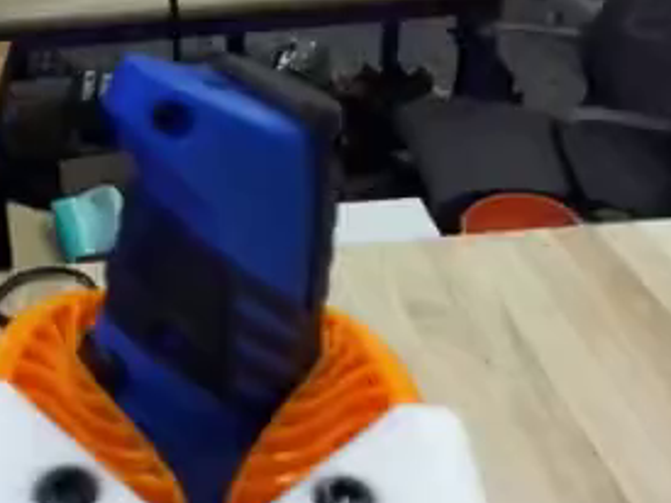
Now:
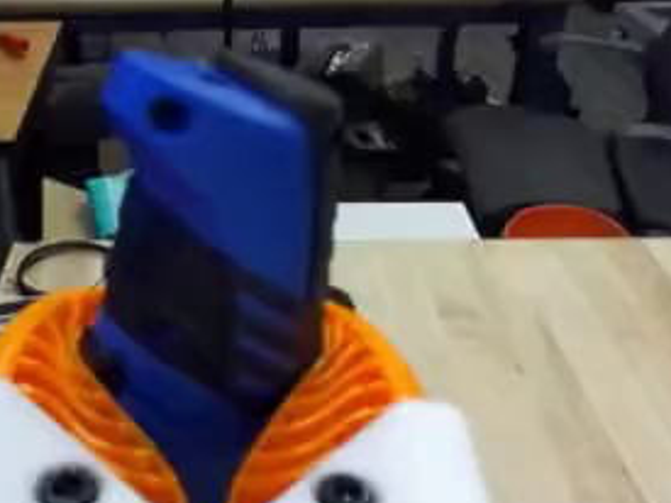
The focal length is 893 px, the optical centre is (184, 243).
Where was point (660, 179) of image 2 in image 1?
[604, 160]
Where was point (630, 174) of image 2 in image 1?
[576, 157]
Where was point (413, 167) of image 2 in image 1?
[365, 160]
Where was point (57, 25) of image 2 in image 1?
[5, 45]
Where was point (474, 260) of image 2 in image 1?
[438, 257]
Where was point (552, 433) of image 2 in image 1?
[524, 422]
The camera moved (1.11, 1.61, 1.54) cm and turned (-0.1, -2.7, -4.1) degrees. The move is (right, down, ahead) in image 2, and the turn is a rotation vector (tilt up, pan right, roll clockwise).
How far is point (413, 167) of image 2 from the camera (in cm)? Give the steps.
In image 1: (365, 160)
Lens distortion: small
With the camera's turn undone = (365, 160) rotated by (0.1, 2.7, 4.1) degrees = (415, 172)
Shift in y = 172 − 167 = 5 px, too small to triangulate
Estimated depth ≈ 243.6 cm
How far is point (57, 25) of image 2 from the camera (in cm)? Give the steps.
In image 1: (5, 45)
Lens distortion: small
With the camera's turn undone = (5, 45) rotated by (0.1, 2.7, 4.1) degrees = (63, 34)
Shift in y = 34 − 25 = 9 px, too small to triangulate
Estimated depth ≈ 177.2 cm
